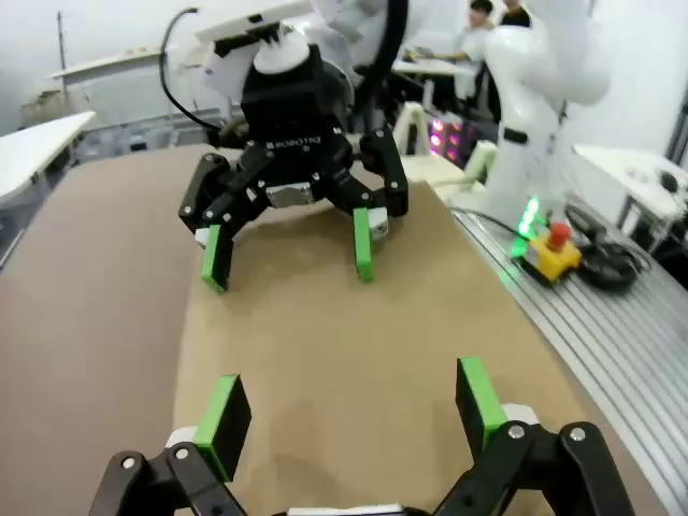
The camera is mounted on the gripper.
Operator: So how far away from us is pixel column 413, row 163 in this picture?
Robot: 1.162 m
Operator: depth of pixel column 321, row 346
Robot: 0.207 m
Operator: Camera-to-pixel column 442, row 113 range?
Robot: 2.474 m
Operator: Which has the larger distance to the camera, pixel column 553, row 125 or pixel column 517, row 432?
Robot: pixel column 553, row 125
